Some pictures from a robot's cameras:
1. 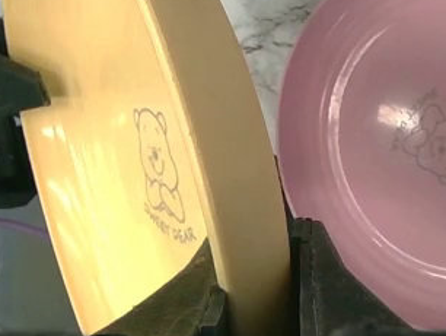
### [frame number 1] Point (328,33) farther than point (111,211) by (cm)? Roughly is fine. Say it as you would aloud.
Nine centimetres

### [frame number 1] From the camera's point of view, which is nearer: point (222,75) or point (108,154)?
Point (222,75)

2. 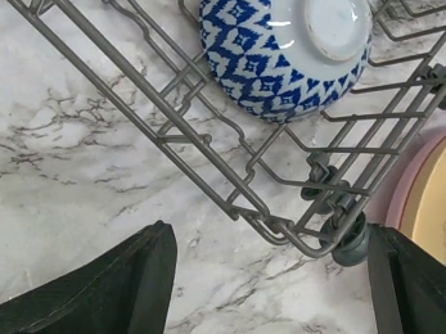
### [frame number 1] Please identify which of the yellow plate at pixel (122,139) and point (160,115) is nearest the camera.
Point (160,115)

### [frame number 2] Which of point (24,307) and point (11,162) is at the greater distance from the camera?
Point (11,162)

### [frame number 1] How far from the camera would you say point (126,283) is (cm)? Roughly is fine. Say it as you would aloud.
Twenty-four centimetres

